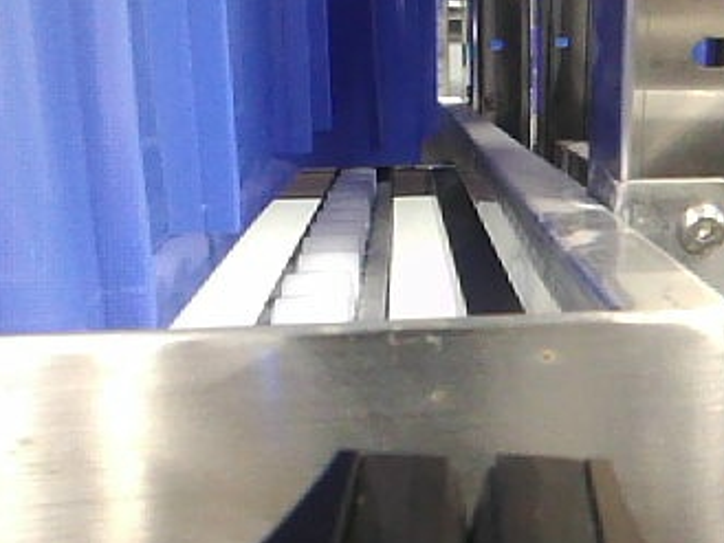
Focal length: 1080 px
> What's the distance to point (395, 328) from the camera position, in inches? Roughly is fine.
approximately 7 inches
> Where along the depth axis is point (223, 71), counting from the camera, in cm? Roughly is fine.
approximately 28 centimetres
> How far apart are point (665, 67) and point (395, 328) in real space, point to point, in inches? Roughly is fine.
approximately 6 inches
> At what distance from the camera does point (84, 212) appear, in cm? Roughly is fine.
approximately 20 centimetres
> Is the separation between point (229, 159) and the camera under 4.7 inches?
no
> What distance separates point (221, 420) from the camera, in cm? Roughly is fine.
approximately 16 centimetres
